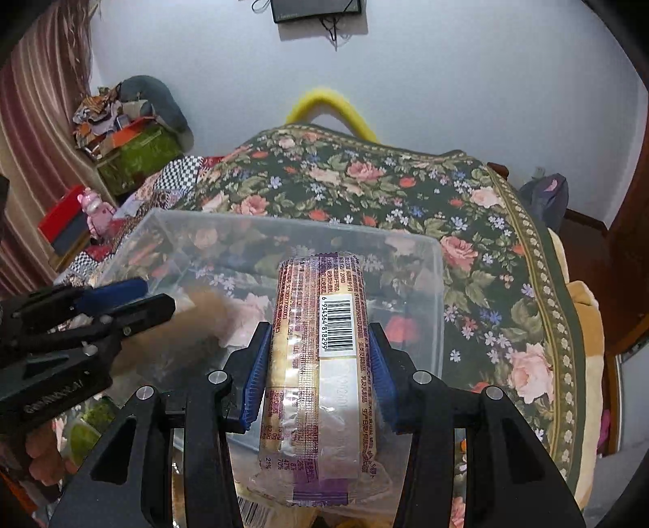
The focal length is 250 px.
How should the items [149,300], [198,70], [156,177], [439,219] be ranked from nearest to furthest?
[149,300] → [439,219] → [156,177] → [198,70]

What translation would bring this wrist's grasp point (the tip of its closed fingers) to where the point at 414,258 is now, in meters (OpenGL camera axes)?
(0.062, 0.044, -0.026)

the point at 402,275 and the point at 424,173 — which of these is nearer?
the point at 402,275

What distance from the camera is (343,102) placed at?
3.379ft

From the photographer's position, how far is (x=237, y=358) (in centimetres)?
8.8

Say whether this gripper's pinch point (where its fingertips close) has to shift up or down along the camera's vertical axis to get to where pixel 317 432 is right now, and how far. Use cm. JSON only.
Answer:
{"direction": "down", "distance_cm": 2.1}

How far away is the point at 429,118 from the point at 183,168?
3.673ft

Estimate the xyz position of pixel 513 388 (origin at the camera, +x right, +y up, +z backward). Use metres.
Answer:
(0.159, -0.096, -0.140)

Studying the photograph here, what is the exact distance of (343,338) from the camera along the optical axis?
0.102 m

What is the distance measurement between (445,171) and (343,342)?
1.302ft

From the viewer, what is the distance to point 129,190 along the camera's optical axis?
1159mm

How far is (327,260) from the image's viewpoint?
0.133 m

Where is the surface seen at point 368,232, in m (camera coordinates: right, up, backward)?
(0.033, 0.024, -0.159)

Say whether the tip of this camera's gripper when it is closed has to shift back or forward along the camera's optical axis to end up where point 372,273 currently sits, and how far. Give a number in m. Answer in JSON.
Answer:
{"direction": "forward", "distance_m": 0.046}

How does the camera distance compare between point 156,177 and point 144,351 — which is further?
point 156,177

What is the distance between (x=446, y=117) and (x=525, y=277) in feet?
3.686

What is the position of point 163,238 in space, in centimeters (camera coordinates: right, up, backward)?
(-15.6, 3.2, -21.9)

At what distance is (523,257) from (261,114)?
1363mm

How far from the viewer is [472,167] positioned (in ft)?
1.197

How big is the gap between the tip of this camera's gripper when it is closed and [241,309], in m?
0.109

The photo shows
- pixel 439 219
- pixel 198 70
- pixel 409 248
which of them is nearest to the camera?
pixel 409 248

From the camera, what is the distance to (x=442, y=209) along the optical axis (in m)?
0.320

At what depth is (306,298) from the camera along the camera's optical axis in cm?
11.8

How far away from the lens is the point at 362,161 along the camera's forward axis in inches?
16.55

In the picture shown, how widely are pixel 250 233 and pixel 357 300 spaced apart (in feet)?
0.365

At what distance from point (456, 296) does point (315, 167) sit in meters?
0.304

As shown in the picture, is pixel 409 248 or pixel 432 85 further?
pixel 432 85
